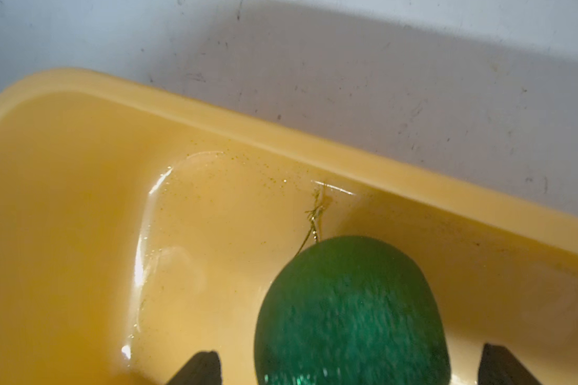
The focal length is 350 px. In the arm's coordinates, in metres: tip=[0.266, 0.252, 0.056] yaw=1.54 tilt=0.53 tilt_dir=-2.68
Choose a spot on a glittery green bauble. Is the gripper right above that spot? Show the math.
Glittery green bauble: at (314, 375)
Where the gripper would land: (335, 369)
Offset right in the image ≈ -0.004 m
Offset up in the image ≈ 0.001 m
Image right, in the arm's axes = (cos(yaw), sin(yaw)) = (cos(1.54), sin(1.54)) = (0.031, 1.000)
Image up, in the arm's axes = (-sin(yaw), cos(yaw)) = (-1.000, 0.031)
Move = offset right × image right + offset up × image up = -0.004 × (0.031, 1.000) + 0.001 × (-1.000, 0.031) = (-0.001, -0.004) m
Goal = tip + move = (0.266, 0.252) + (-0.001, -0.004) = (0.265, 0.248) m
Distance to move = √((-0.001)² + (-0.004)²) = 0.004 m
Lined up (within 0.02 m)? 0.004 < 0.02, so yes
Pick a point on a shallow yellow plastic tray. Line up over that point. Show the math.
Shallow yellow plastic tray: at (132, 200)
Where the gripper would land: (335, 369)
Offset right in the image ≈ -0.100 m
Offset up in the image ≈ 0.036 m
Image right, in the arm's axes = (cos(yaw), sin(yaw)) = (cos(1.54), sin(1.54)) = (0.031, 1.000)
Image up, in the arm's axes = (-sin(yaw), cos(yaw)) = (-1.000, 0.031)
Move = offset right × image right + offset up × image up = -0.100 × (0.031, 1.000) + 0.036 × (-1.000, 0.031) = (-0.039, -0.099) m
Goal = tip + move = (0.266, 0.252) + (-0.039, -0.099) = (0.227, 0.153) m
Distance to move = √((-0.039)² + (-0.099)²) = 0.106 m
Already lined up (within 0.02 m)? 0.106 ≥ 0.02, so no
